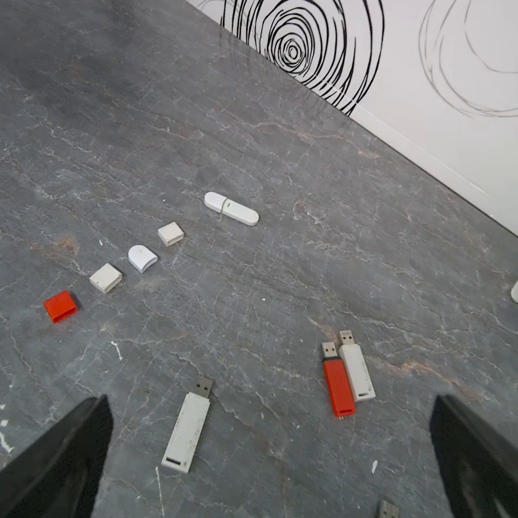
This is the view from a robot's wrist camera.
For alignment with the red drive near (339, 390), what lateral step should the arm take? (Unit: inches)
2.1 right
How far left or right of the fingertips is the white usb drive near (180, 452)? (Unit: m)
0.060 left
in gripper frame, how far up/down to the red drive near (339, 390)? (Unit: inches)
5.7 down
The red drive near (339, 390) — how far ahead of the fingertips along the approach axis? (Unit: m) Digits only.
0.121
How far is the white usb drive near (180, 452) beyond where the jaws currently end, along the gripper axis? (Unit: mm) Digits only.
67
